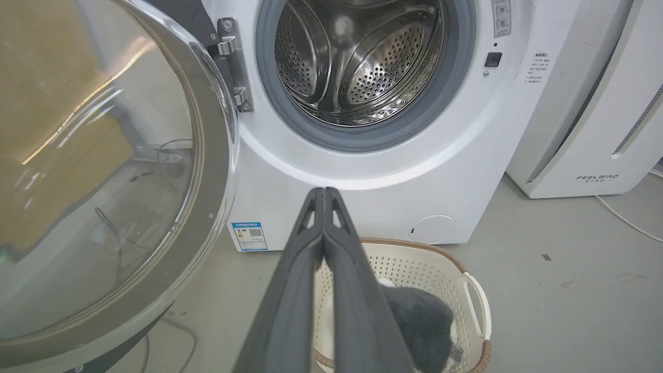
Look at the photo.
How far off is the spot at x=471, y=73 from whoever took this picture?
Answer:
40.5 cm
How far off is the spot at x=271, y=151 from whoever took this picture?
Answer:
48.9 cm
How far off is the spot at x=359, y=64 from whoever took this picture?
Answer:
71.7 cm
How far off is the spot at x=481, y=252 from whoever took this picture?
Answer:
66.2 cm
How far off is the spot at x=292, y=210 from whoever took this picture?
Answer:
56.0 cm
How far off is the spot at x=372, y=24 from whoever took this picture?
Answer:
64.7 cm
